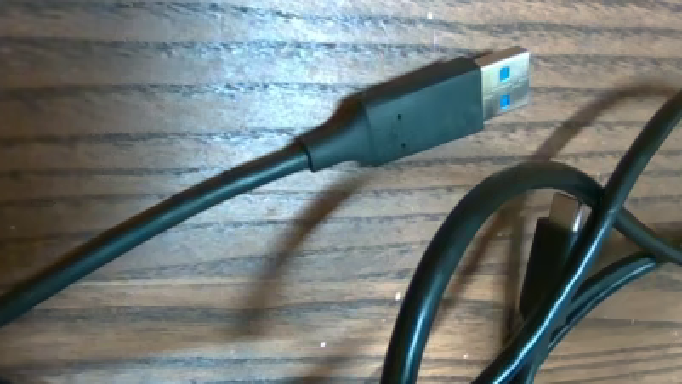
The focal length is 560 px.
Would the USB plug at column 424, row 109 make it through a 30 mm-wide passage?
yes
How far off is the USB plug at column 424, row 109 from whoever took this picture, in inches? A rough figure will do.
4
